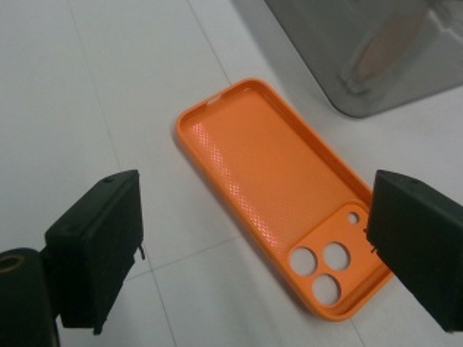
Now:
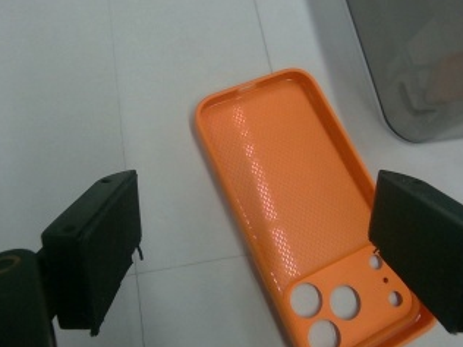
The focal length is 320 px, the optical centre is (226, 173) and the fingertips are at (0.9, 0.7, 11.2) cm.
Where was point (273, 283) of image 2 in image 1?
[273, 252]
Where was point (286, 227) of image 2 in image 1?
[274, 204]
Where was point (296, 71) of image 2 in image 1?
[251, 80]
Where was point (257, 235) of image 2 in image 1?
[251, 215]
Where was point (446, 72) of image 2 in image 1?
[367, 56]
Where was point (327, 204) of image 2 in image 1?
[304, 180]
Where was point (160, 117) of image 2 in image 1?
[146, 137]
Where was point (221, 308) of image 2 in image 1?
[233, 284]
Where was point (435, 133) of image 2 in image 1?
[376, 107]
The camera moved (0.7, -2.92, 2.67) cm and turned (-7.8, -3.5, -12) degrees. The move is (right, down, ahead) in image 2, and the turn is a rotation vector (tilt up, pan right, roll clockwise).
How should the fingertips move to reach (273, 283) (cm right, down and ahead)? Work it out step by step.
Match in image 1: (273, 252)
Lens distortion: small
With the camera's turn undone = (273, 252) rotated by (7.8, 3.5, 12) degrees = (279, 218)
Disparity in y = 218 - 283 = -65 px
Pixels from centre = 218 - 173 = 45 px
Depth = (focal length * move down - pixels from centre * move ahead) / disparity = (320 * (-2.92) - 45 * 2.67) / (-65) = (-934.4 - 120.15) / (-65) = -1054.55 / (-65) = 16.2 cm
Right of the camera = (x - centre x) * depth / focal length = (273 - 226) * 16.2 / 320 = 2.4 cm
Down from the camera = (y - centre y) * depth / focal length = (283 - 173) * 16.2 / 320 = 5.6 cm
Offset = (right, down, depth) - fingertips = (2.4, 5.6, 16.2) - (0.9, 0.7, 11.2) = (1.5, 4.9, 5.0) cm
If I closed now, would that point be between the fingertips? no
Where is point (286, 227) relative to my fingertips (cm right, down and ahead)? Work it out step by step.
Match in image 1: (274, 204)
Lens distortion: small
With the camera's turn undone = (274, 204) rotated by (7.8, 3.5, 12) degrees = (291, 172)
Disparity in y = 172 - 227 = -55 px
Pixels from centre = 172 - 173 = -1 px
Depth = (focal length * move down - pixels from centre * move ahead) / disparity = (320 * (-2.92) - (-1) * 2.67) / (-55) = (-934.4 - (-2.67)) / (-55) = -931.73 / (-55) = 16.9 cm
Right of the camera = (x - centre x) * depth / focal length = (286 - 226) * 16.9 / 320 = 3.2 cm
Down from the camera = (y - centre y) * depth / focal length = (227 - 173) * 16.9 / 320 = 2.9 cm
Offset = (right, down, depth) - fingertips = (3.2, 2.9, 16.9) - (0.9, 0.7, 11.2) = (2.3, 2.2, 5.7) cm
If I closed now, would that point be between the fingertips? no
